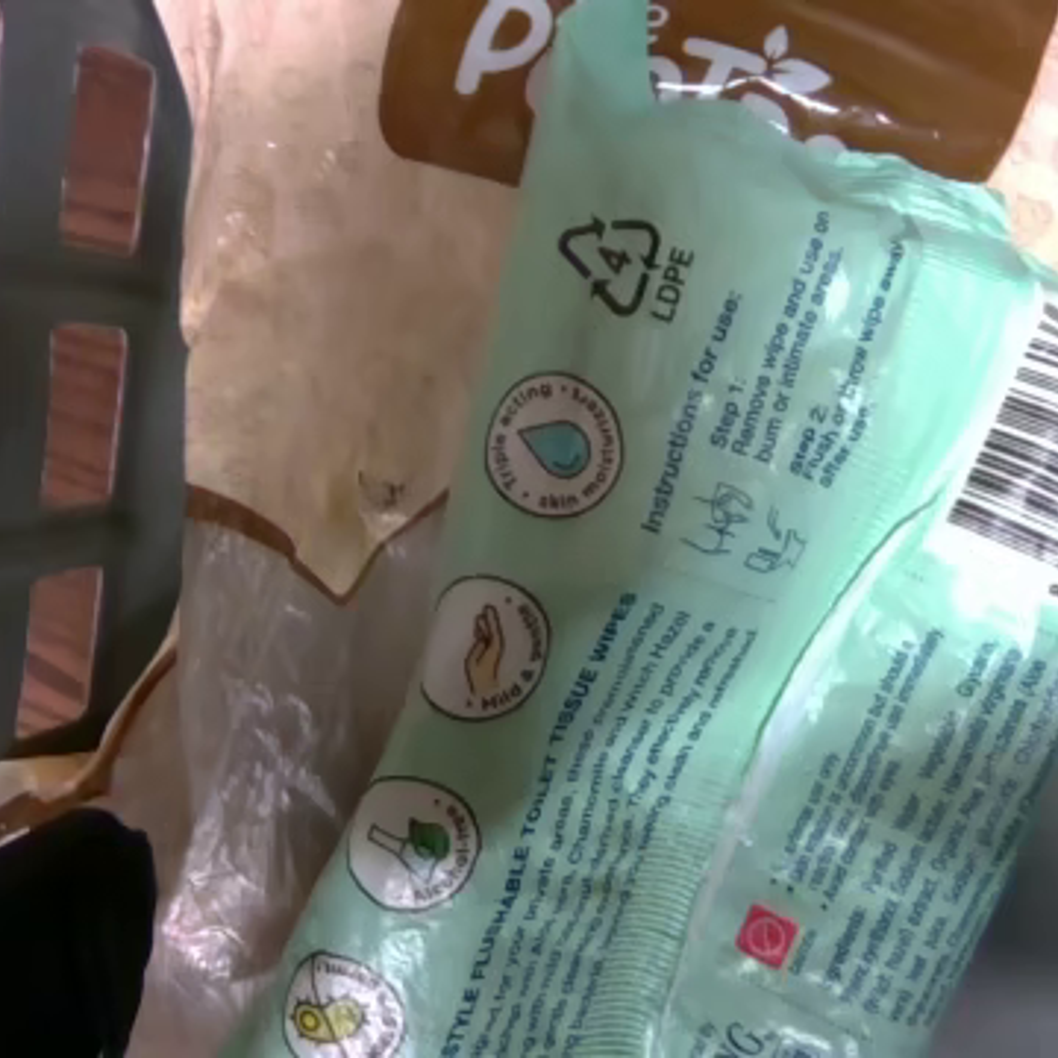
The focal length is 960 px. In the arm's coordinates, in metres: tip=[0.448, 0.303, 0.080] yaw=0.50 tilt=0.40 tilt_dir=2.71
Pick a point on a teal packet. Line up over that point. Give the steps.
Teal packet: pixel (839, 459)
Spot straight below the gripper: (586, 869)
Gap right in the picture ≈ 0.023 m
Gap up in the picture ≈ 0.041 m
Picture right, in the arm's axes = (cos(yaw), sin(yaw)) = (cos(0.50), sin(0.50)) = (0.878, 0.479)
Picture up, in the arm's axes = (-sin(yaw), cos(yaw)) = (-0.479, 0.878)
Move = gap right × picture right + gap up × picture up = 0.023 × (0.878, 0.479) + 0.041 × (-0.479, 0.878) = (0.001, 0.047) m
Goal = tip + move = (0.448, 0.303) + (0.001, 0.047) = (0.449, 0.350) m
Distance to move = √(0.001² + 0.047²) = 0.047 m
Already lined up (within 0.02 m)? 0.047 ≥ 0.02, so no
